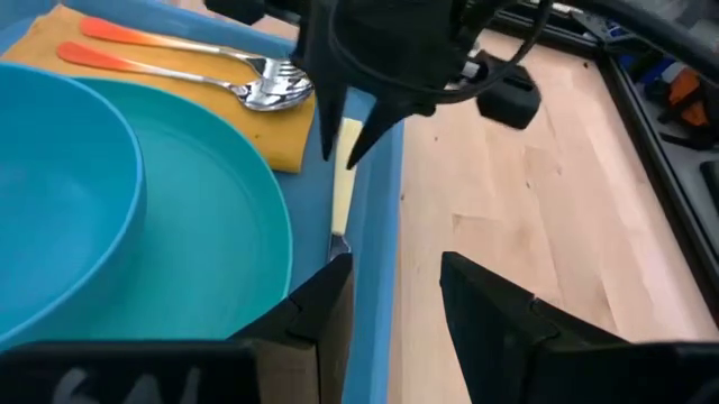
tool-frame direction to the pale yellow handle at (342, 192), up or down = down
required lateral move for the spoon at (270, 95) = left
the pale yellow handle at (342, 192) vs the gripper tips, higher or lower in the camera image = higher
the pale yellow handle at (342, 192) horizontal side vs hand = left
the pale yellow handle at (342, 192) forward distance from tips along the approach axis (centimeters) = 18
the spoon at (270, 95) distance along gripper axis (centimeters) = 22
